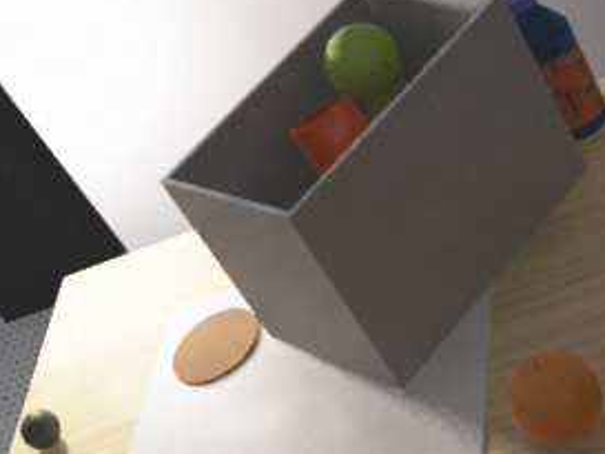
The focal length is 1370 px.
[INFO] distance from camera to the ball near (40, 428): 1.4m
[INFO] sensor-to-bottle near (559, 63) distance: 1.3m
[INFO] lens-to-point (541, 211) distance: 1.3m
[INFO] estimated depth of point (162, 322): 1.5m
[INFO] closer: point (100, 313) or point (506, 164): point (506, 164)
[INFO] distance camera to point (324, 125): 1.3m
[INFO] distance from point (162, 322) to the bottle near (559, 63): 0.5m
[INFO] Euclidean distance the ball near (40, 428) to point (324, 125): 0.5m
